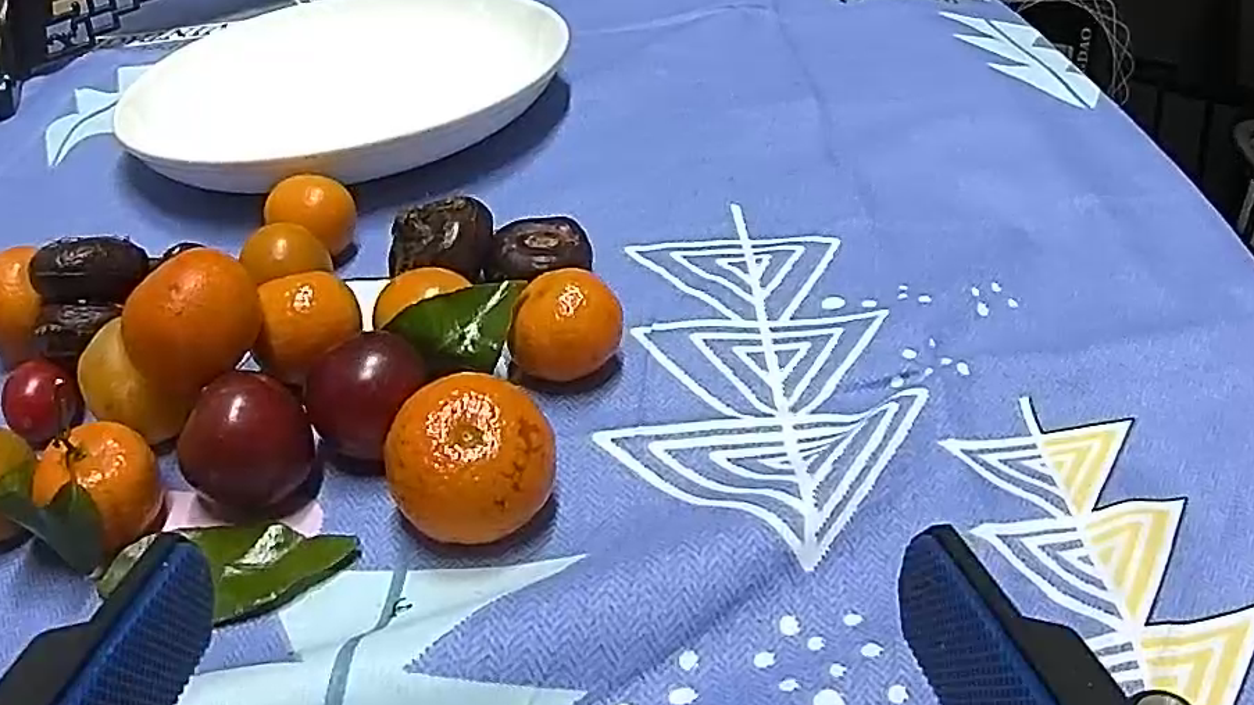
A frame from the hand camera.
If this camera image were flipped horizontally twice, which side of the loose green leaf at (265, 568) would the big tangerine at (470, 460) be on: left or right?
right

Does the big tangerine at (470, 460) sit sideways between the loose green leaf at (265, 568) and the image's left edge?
no

